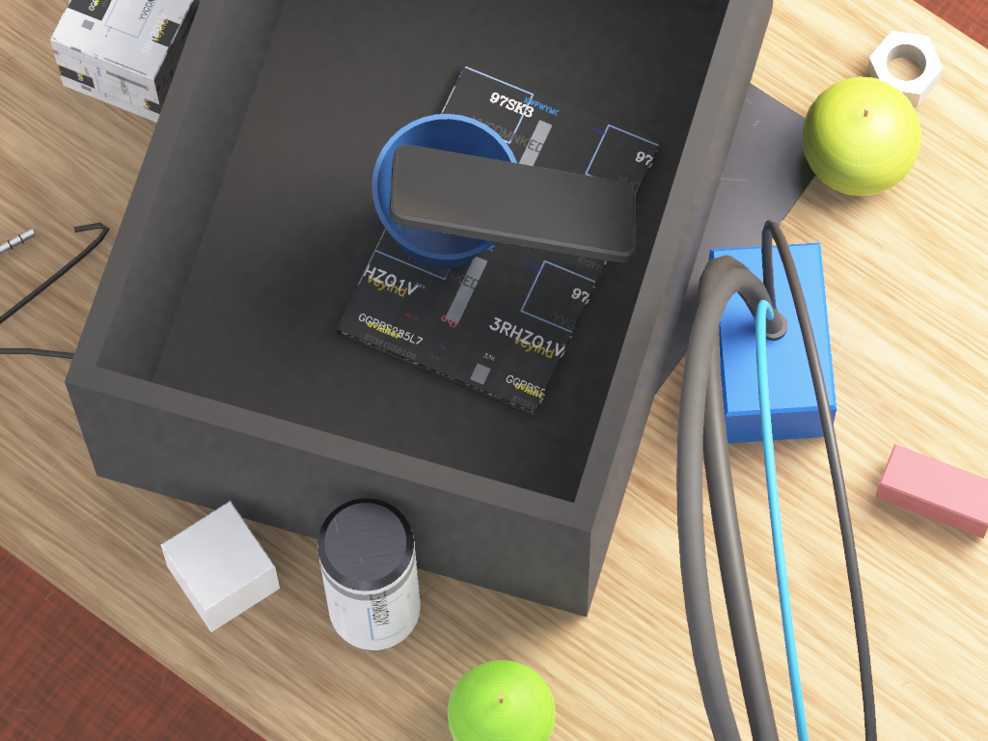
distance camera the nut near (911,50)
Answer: 2.40 metres
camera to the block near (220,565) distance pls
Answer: 2.27 metres
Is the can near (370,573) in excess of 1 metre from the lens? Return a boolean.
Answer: True
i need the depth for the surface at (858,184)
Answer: 2.34 metres
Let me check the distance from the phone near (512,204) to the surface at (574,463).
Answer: 0.17 metres
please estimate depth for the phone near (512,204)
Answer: 2.25 metres
